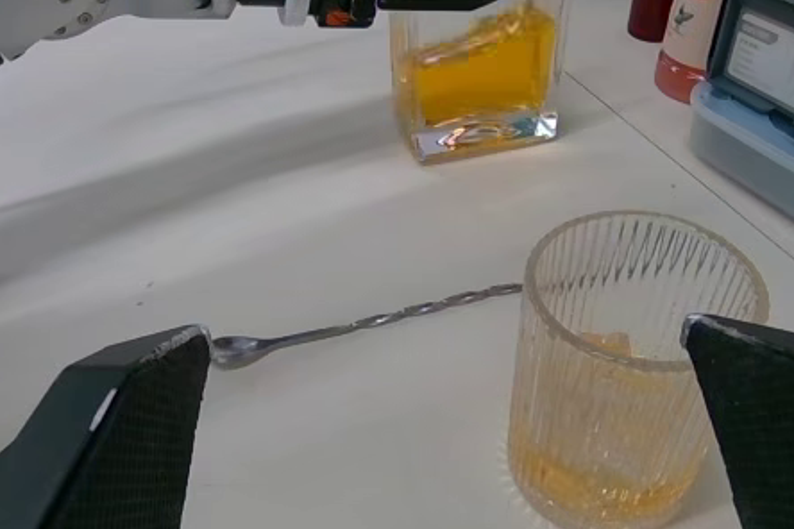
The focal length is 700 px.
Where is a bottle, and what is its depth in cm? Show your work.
Position in the image: (476, 72)
Opposite edges: (390, 18), (564, 14)
Size in the image = sqrt((564 - 390)**2 + (18 - 14)**2) = 174 px
Physical size ~ 9.3 cm
Depth = focal length * physical size / size in the image = 700 * 9.3 / 174 = 37.4 cm
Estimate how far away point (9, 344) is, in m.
0.32
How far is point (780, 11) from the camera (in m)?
0.35
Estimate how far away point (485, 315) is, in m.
0.32
